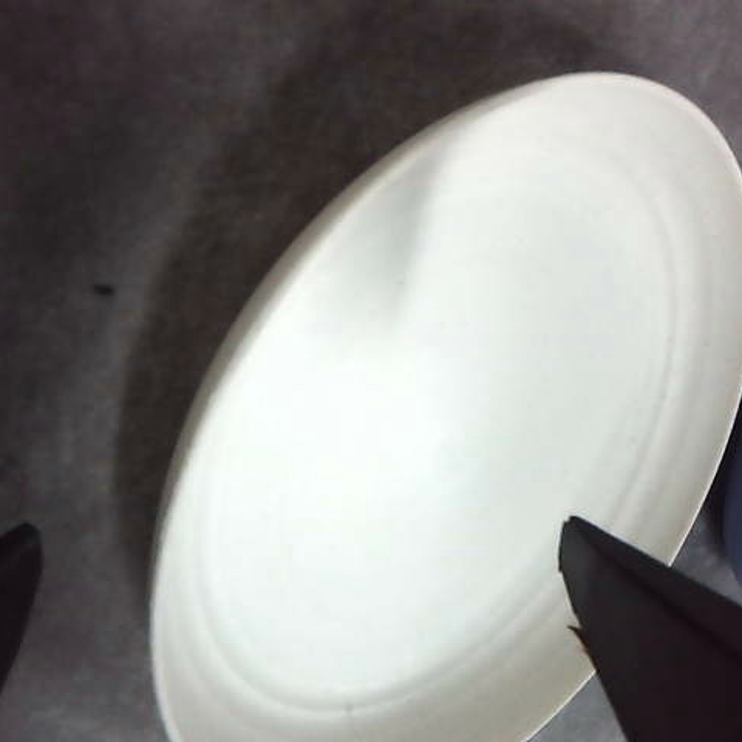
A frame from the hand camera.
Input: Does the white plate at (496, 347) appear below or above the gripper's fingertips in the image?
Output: In the image, the white plate at (496, 347) is above the gripper's fingertips.
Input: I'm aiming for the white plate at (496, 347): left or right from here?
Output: For alignment with the white plate, the direction of travel is right.
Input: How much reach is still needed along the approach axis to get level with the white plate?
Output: To be level with the white plate, the gripper must still advance 7.6 cm.
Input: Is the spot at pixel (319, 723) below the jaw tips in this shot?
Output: Yes.
